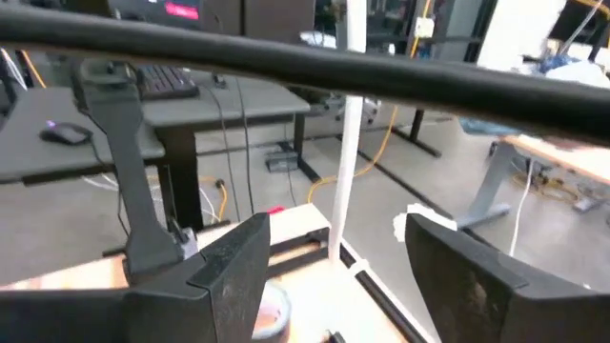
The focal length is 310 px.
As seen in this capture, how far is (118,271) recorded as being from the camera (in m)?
0.620

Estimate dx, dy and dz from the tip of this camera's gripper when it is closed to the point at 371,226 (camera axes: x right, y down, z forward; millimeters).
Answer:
(389, 338, 1935)

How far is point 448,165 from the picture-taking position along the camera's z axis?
290.3 centimetres

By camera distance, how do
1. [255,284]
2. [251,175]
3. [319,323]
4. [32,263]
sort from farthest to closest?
[251,175] > [32,263] > [319,323] > [255,284]

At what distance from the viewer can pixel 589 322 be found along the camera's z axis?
4.4 centimetres

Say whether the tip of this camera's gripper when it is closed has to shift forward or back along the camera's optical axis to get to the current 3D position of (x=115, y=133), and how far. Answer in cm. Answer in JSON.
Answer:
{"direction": "forward", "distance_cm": 31.2}

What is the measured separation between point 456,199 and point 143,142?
227.3 centimetres

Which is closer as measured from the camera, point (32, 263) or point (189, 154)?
point (189, 154)

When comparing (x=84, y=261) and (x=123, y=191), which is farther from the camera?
(x=84, y=261)

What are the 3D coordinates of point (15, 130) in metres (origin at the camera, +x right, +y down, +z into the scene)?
(-0.758, -0.109, 0.782)

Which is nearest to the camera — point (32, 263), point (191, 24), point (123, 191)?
point (123, 191)

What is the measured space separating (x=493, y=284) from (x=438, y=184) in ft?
8.984

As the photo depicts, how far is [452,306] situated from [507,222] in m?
2.560

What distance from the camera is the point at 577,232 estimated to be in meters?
2.196

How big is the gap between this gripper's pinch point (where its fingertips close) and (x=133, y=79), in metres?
0.434

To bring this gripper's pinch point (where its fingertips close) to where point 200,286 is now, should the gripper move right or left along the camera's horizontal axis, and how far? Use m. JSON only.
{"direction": "left", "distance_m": 0.031}

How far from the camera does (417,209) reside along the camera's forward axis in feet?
7.359

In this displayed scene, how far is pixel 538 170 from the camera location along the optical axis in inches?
112.72

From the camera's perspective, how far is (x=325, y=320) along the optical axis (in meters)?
0.565

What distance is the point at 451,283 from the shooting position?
7.7 centimetres

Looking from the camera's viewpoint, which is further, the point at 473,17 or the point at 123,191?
the point at 473,17

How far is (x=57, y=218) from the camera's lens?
1.792m

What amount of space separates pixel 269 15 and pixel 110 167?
2.679 meters

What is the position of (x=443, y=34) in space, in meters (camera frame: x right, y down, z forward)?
(1.979, -2.055, 4.567)

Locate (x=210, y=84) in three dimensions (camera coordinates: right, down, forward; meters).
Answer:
(-0.328, -0.287, 1.000)

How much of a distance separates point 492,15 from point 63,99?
219.97 inches

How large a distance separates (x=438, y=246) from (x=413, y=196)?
2439mm
